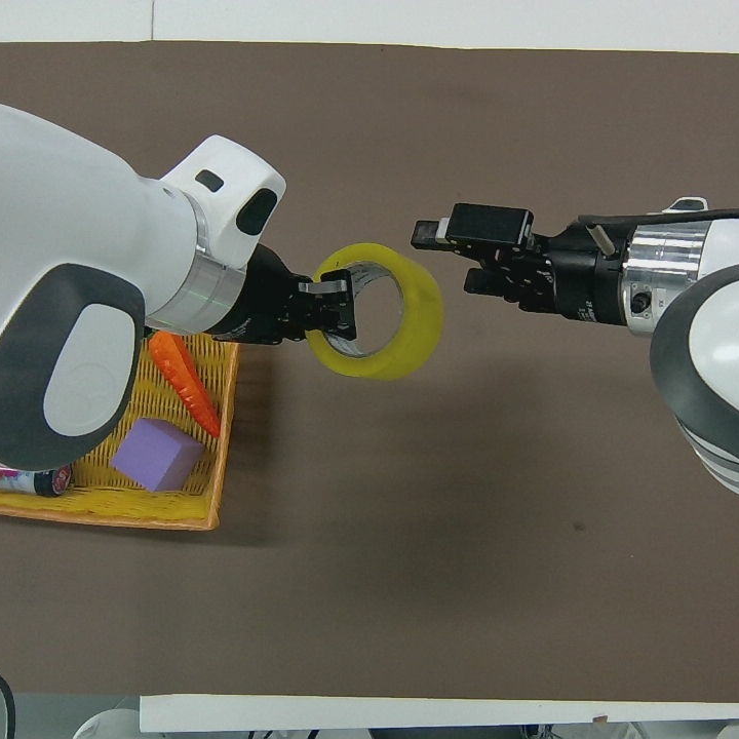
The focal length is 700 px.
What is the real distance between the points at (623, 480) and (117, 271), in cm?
63.3
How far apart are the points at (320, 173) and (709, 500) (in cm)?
62.0
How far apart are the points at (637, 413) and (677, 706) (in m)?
0.34
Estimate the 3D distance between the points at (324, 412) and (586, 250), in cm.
46.1
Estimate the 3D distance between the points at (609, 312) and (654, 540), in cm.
44.5
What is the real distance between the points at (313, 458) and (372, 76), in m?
0.48
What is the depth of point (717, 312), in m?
0.33
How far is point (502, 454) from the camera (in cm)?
84.5
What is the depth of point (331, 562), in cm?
83.6
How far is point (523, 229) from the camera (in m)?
0.48
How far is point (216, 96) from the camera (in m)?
0.88
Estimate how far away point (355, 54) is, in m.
0.88
